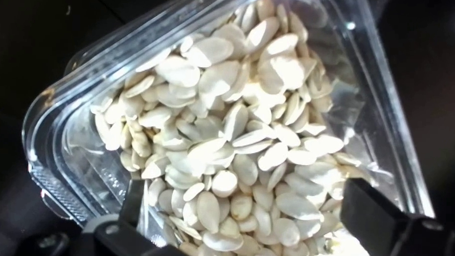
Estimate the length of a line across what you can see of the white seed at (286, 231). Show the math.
True span: about 1.6 cm
Endpoints: (278, 219), (295, 244)
Apparent span = sqrt((295 - 278)^2 + (244 - 219)^2) = 30 px
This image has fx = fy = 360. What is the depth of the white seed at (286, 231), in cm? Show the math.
Distance = focal length * true span / apparent span = 360 * 1.6 / 30 = 19.2 cm
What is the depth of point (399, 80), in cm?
22.6
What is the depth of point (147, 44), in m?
0.141
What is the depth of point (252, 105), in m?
0.167
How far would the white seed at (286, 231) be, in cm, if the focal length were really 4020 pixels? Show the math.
Distance = focal length * true span / apparent span = 4020 * 1.6 / 30 = 214.4 cm
